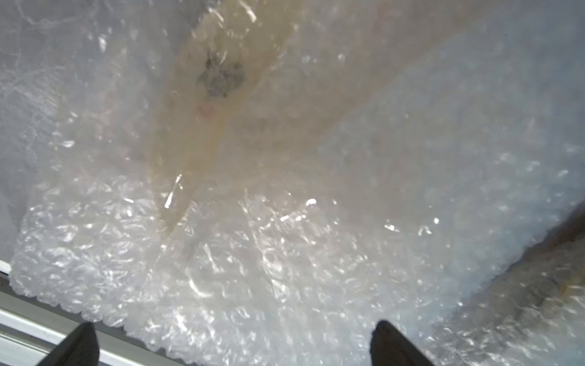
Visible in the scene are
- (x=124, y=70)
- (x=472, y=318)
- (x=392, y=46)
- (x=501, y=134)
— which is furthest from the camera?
(x=472, y=318)

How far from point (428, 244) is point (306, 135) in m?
0.093

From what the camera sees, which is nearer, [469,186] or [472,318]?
[469,186]

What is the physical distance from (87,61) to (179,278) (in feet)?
0.369

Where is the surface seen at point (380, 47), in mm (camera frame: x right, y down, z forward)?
(36, -54, 140)

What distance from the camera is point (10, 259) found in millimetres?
145

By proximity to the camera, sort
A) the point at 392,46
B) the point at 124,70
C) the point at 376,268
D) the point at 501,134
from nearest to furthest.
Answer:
the point at 124,70 → the point at 392,46 → the point at 501,134 → the point at 376,268

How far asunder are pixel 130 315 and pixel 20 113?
4.62 inches

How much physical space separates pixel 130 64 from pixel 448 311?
22.0 cm

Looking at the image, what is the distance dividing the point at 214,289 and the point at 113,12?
0.139 meters

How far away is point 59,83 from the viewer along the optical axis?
11.6 centimetres

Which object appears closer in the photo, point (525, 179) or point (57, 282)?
point (57, 282)

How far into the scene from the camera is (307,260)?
181 millimetres

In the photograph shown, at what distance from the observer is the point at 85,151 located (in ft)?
0.428

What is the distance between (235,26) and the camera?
0.404 ft

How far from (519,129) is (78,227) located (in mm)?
220

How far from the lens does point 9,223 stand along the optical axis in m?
0.137

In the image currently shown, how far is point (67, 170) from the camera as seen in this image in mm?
132

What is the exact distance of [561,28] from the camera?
0.154 m

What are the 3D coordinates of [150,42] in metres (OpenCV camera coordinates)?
(-0.058, -0.054, 0.118)

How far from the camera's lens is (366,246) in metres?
0.184

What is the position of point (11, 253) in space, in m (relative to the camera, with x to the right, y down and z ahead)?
(-0.146, 0.035, 0.144)

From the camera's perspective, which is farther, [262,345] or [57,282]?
[262,345]
